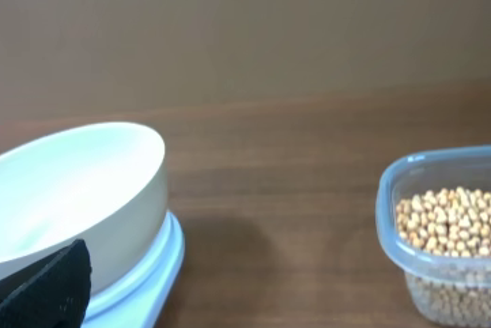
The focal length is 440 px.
Input: is the scale located at [123, 312] left of the jaws
Output: Yep
Input: is the bowl located at [71, 188] left of the jaws
Output: Yep
Input: How far vertically does the scale located at [123, 312] sit from the gripper's forward line, in the gripper's own frame? Measure in centimeters. Tell me briefly.
Output: The scale located at [123, 312] is 18 cm down.
